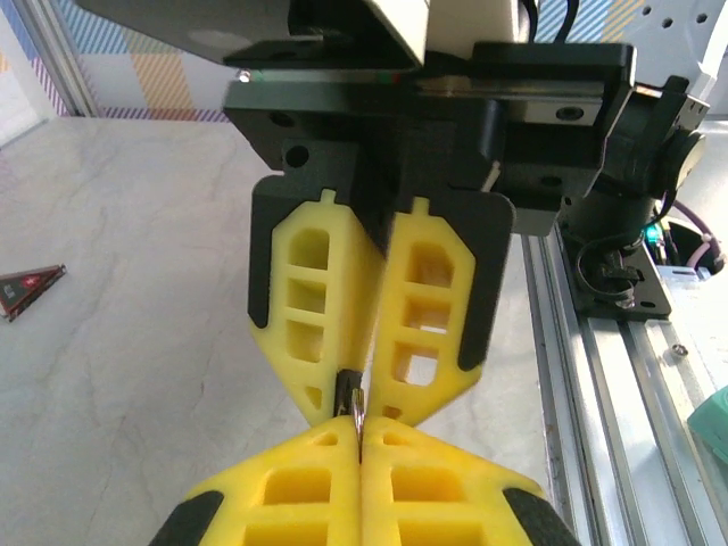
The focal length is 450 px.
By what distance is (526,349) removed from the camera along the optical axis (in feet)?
1.094

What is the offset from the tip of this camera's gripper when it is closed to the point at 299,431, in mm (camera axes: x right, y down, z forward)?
(-39, 68, 199)

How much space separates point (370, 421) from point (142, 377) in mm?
295

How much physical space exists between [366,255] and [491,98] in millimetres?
49

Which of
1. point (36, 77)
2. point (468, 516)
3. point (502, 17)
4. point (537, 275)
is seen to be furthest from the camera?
point (36, 77)

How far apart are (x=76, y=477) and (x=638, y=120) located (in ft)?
1.447

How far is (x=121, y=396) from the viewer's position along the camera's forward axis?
317 millimetres

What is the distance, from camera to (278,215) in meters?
0.111

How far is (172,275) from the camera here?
16.29 inches

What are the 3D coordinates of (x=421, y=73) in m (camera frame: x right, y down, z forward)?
(0.015, -0.047, 0.104)

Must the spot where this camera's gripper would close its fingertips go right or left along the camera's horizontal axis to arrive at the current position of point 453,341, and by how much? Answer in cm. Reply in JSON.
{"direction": "right", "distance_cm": 2.1}

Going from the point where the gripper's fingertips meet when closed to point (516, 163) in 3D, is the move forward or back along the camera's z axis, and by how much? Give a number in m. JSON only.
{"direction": "forward", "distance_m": 0.024}

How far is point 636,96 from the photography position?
310 millimetres

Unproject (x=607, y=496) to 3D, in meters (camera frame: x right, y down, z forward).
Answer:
(0.143, 0.127, 0.253)

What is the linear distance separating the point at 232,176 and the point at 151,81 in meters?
0.339

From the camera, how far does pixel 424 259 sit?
10.6 centimetres

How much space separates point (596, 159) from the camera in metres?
0.112

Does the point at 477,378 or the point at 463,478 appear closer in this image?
the point at 463,478

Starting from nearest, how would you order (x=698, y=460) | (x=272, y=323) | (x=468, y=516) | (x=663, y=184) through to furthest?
(x=468, y=516) < (x=272, y=323) < (x=698, y=460) < (x=663, y=184)

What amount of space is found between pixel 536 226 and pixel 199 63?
2.357ft

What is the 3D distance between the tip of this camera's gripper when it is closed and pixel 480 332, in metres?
0.035

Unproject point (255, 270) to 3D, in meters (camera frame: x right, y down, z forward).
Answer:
(-0.026, -0.001, 0.114)

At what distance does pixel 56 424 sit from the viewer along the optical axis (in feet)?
0.991

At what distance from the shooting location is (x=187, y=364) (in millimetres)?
336

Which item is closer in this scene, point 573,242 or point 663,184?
point 663,184

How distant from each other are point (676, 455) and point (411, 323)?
261mm

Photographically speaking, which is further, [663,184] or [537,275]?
[537,275]
